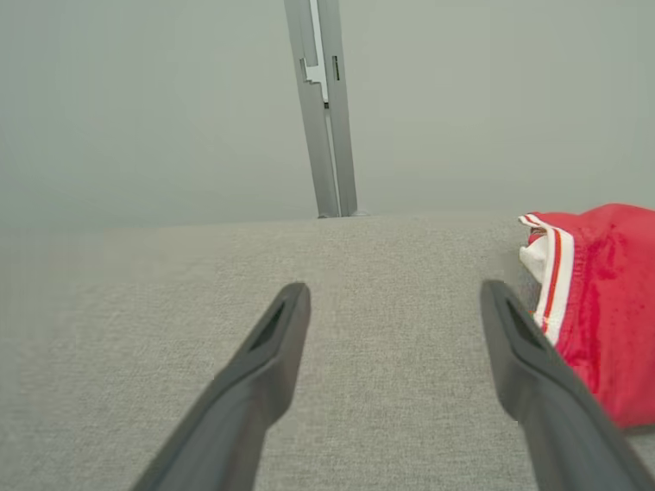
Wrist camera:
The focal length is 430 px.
Compute the depth of pixel (188, 179) in camera coordinates. Round it. approx. 81 centimeters
What's the z-distance of pixel (563, 267) from the camera? Round it. approx. 24 centimeters
Is pixel (295, 247) or pixel (506, 44) the nearer one? pixel (295, 247)
What is the distance between pixel (198, 47) and pixel (370, 110), measured point to point? Round it. approx. 29 centimeters
Estimate the real-world distance between pixel (347, 28) and pixel (563, 267). Round it. approx. 55 centimeters
